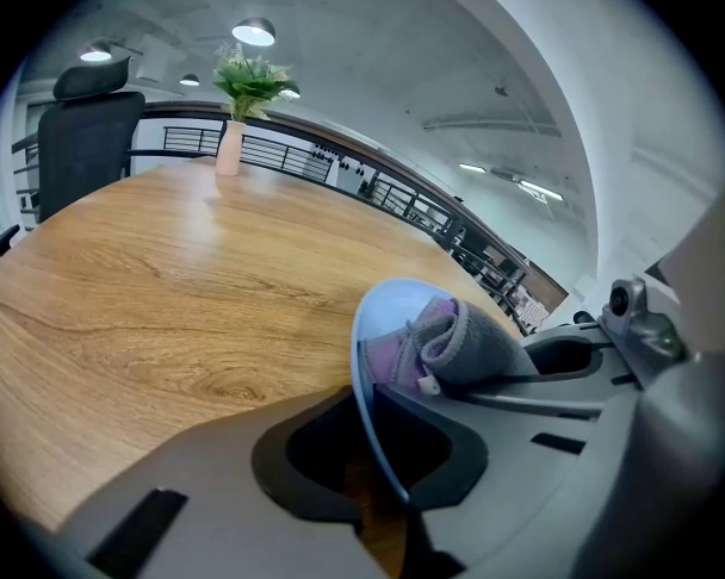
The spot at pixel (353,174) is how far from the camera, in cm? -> 540.2 cm or so.
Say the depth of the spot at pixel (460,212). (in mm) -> Maybe 970 mm.
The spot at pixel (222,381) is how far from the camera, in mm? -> Somewhere near 78 mm.
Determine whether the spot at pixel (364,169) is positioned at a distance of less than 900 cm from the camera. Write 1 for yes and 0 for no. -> 1
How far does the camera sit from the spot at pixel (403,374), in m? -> The spot at pixel (403,374) sits about 0.109 m away.
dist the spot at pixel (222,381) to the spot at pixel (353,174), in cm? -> They're about 658.8 cm apart.
